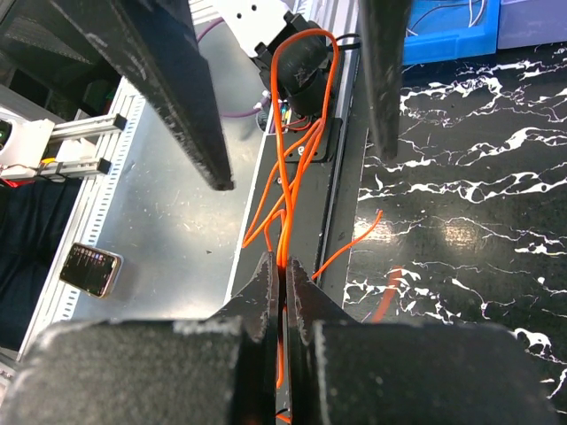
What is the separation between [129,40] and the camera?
94mm

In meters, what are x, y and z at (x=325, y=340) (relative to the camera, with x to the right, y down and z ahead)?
(0.004, 0.012, 0.034)

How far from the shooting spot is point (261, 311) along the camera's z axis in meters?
0.085

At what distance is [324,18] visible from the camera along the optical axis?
58.4 cm

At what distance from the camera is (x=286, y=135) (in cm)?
52.8

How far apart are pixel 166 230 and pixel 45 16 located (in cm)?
138.3

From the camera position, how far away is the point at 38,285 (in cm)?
86.0

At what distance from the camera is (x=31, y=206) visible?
3.091 feet

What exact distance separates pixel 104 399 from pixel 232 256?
486 millimetres

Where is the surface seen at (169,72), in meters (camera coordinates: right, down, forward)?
(-0.036, -0.044, 0.106)

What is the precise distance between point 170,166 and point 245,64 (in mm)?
235

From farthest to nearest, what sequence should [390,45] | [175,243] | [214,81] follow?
[214,81]
[175,243]
[390,45]

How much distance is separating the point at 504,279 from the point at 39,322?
0.779 m

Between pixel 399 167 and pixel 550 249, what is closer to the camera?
pixel 550 249

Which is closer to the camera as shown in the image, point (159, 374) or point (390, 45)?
point (159, 374)

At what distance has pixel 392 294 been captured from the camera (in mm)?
395

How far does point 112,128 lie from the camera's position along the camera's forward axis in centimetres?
74.8

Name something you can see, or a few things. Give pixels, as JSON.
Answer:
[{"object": "orange wires", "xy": [297, 115]}]
